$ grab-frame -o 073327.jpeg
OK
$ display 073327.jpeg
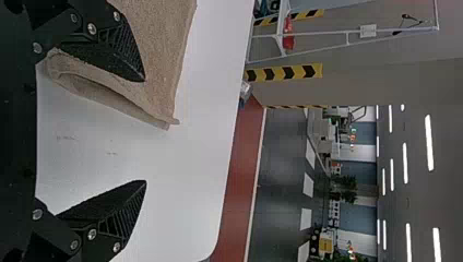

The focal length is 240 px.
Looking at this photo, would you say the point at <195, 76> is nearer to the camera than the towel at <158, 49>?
no

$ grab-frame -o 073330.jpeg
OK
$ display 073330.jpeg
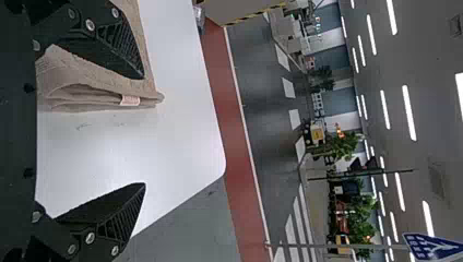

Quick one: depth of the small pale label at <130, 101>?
The scene depth at the small pale label at <130, 101> is 0.28m.

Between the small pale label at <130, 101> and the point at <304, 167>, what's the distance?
The 3D distance between the small pale label at <130, 101> and the point at <304, 167> comes to 6.67m.

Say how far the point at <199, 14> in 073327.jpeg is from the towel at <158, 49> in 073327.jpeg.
From the point at <199, 14> in 073327.jpeg to the towel at <158, 49> in 073327.jpeg it is 0.13m.

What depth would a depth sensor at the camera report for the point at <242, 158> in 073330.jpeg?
Relative to the camera, the point at <242, 158> in 073330.jpeg sits at a depth of 2.96m.

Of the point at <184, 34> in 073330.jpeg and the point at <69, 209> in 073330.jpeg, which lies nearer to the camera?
Of the point at <184, 34> in 073330.jpeg and the point at <69, 209> in 073330.jpeg, the camera is closer to the point at <69, 209> in 073330.jpeg.

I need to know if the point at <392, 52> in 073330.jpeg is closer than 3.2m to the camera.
no

